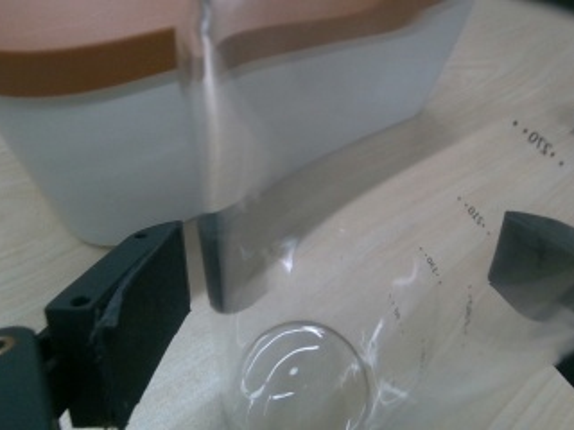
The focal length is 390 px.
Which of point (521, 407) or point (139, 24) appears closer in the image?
point (139, 24)

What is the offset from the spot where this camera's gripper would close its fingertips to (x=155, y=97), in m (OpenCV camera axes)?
(-0.057, -0.045, 0.013)

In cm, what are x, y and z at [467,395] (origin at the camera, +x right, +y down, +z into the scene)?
(7.3, 7.3, 15.2)

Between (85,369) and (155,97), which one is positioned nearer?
(85,369)

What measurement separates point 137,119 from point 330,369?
114mm

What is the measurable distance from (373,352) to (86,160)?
0.127m

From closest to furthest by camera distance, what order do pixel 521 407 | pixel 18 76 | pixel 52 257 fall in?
1. pixel 18 76
2. pixel 521 407
3. pixel 52 257

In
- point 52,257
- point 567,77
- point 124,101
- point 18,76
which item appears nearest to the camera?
point 18,76

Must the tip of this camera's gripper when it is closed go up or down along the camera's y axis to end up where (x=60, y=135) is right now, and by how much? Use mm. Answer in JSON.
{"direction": "up", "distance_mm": 31}

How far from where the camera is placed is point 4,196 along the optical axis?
188mm

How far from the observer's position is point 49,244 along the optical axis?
0.175 m

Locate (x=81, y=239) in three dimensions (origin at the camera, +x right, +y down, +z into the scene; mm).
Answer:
(-89, 11, 173)

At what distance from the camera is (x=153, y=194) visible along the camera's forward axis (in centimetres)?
15.9

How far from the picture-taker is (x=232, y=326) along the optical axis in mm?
159

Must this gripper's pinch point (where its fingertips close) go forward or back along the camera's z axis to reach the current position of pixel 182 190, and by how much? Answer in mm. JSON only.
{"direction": "forward", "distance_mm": 55}

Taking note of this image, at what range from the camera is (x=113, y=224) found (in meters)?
0.161

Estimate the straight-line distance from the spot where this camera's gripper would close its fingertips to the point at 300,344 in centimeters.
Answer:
6.3

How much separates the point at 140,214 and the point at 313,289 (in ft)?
0.257

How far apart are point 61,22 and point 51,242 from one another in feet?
0.317

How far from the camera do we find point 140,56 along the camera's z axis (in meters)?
0.106

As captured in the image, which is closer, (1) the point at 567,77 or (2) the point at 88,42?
(2) the point at 88,42

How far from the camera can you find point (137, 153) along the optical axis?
13.9 cm

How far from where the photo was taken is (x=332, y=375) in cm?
14.9

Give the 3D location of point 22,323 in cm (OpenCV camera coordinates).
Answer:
(-10.0, 4.1, 15.2)

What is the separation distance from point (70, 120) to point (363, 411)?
13.9 centimetres

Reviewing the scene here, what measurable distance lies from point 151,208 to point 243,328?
0.062 meters

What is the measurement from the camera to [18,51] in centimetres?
9.2
